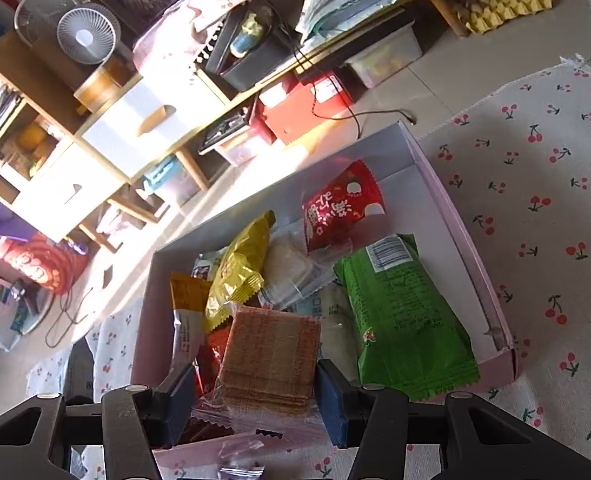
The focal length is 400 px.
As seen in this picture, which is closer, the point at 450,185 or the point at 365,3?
the point at 450,185

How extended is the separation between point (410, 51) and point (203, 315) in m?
0.961

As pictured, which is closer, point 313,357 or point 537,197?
point 313,357

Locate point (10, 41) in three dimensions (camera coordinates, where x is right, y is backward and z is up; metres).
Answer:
(-0.797, -0.848, 0.601)

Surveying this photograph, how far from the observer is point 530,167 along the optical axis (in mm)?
250

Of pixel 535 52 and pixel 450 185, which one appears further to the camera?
pixel 535 52

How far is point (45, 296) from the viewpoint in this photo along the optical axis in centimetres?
147.2

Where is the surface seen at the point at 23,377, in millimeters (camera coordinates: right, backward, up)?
(-1078, -1275, -536)

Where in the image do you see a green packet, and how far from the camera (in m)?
(404,311), 0.176 m

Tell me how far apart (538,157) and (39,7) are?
1.263 meters

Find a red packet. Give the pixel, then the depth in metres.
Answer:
[342, 206], 0.286 metres

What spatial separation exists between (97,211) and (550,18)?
1.503 metres

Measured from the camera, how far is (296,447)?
0.725 feet

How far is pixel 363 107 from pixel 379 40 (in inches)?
7.18

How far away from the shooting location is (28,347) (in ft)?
4.556

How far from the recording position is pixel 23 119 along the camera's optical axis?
1011mm

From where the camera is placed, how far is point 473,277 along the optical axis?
21.6 cm

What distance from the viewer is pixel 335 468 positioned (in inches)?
8.00

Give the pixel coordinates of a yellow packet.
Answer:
(241, 268)

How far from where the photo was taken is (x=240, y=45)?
0.846 meters
